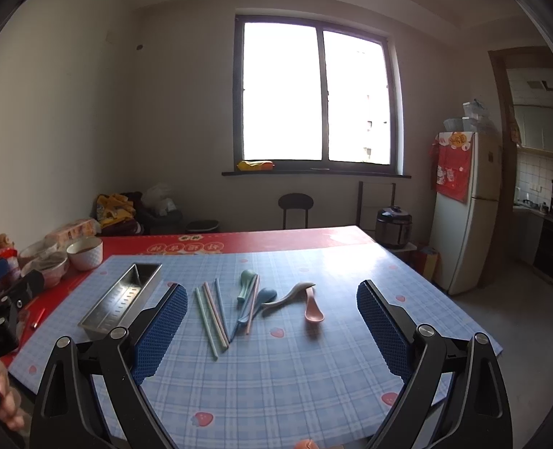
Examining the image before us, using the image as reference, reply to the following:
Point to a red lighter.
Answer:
(39,317)

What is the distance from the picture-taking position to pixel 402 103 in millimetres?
1495

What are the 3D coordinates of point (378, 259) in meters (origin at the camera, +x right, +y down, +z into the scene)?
(0.317, 0.108, 0.637)

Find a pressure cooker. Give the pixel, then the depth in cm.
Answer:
[393, 227], 136.7 cm

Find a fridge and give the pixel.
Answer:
[465, 211]

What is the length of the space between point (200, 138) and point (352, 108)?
1.25 meters

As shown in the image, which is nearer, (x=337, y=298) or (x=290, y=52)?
(x=337, y=298)

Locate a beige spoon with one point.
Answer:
[290,297]

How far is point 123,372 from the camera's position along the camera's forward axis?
0.04m

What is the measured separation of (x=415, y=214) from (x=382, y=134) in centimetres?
78.3

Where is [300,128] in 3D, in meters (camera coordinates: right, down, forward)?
(0.192, -0.747, 1.616)

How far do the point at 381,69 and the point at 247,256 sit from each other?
81.34 inches

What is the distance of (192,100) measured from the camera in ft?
4.35

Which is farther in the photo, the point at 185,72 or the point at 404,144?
the point at 404,144

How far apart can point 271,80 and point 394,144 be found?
1.19m

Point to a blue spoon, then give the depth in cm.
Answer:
[261,301], 44.6 cm

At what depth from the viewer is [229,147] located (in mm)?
1459

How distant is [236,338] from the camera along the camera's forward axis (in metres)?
0.35

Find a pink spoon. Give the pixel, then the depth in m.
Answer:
(312,308), 0.416 m

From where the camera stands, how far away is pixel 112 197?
105.8 cm

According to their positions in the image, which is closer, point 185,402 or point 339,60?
point 185,402

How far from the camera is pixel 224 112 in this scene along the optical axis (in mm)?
1391

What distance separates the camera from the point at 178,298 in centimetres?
9.9
